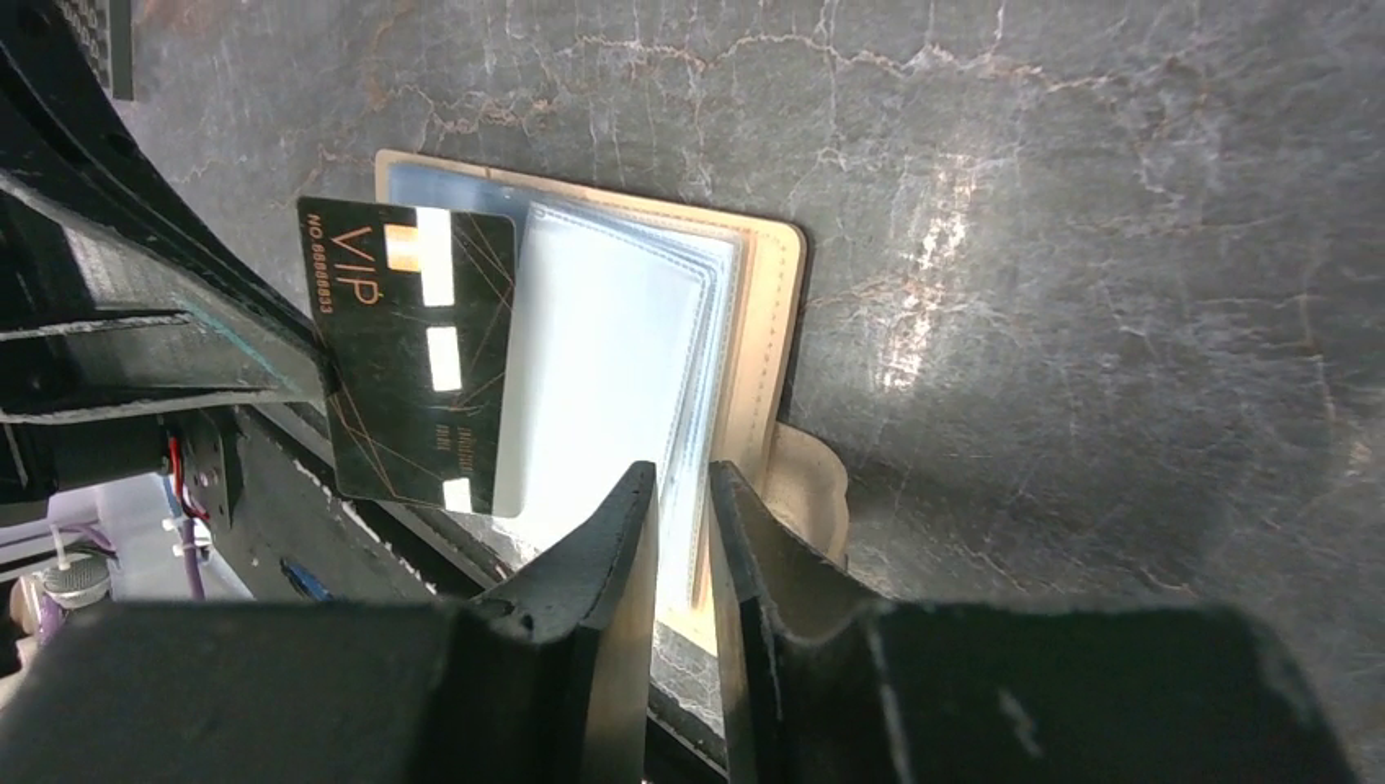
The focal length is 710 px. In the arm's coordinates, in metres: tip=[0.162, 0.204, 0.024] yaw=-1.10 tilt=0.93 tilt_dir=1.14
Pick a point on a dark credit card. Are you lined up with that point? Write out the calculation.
Dark credit card: pixel (417, 351)
Where the gripper would land if it went straight down: (729, 458)
Offset right in the picture ≈ -0.075 m
Offset up in the picture ≈ 0.021 m
Picture right, in the arm's axes = (cos(yaw), sin(yaw)) = (cos(-1.10), sin(-1.10)) = (0.454, -0.891)
Picture up, in the arm's axes = (-sin(yaw), cos(yaw)) = (0.891, 0.454)
Move = offset right × picture right + offset up × picture up = -0.075 × (0.454, -0.891) + 0.021 × (0.891, 0.454) = (-0.015, 0.076) m
Target = tip + move = (0.162, 0.204) + (-0.015, 0.076) = (0.147, 0.280) m
Length of the move = √((-0.015)² + 0.076²) = 0.077 m
Lined up (within 0.02 m)? 0.077 ≥ 0.02, so no
